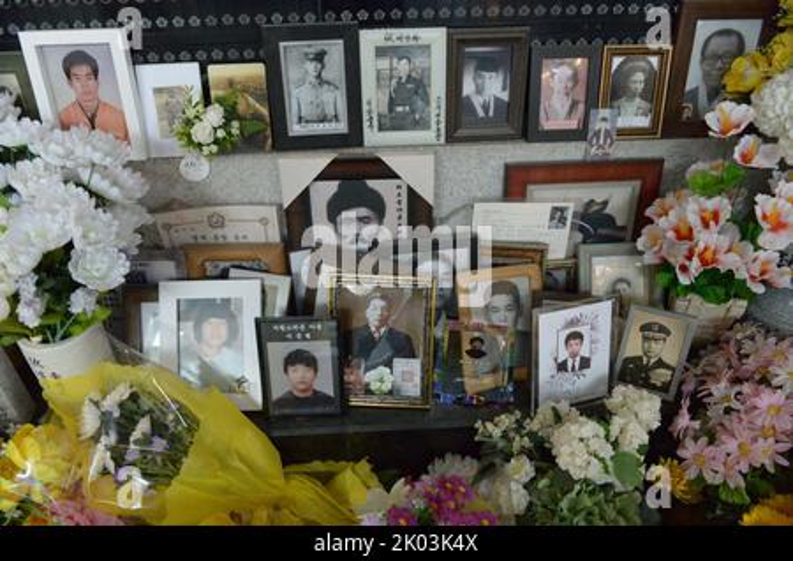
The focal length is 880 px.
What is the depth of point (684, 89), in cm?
174.6
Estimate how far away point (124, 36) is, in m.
1.648
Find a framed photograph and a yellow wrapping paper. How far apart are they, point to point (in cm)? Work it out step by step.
Framed photograph: pixel (592, 194), depth ≈ 184.2 cm
Yellow wrapping paper: pixel (215, 463), depth ≈ 163.6 cm
Difference across the image ≈ 90.7 cm
Depth difference = 184.2 − 163.6 = 20.6 cm
Total distance = √(difference across the image² + depth difference²) = √(90.7² + 20.6²) = 93.0 cm
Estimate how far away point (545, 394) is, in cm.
181.3
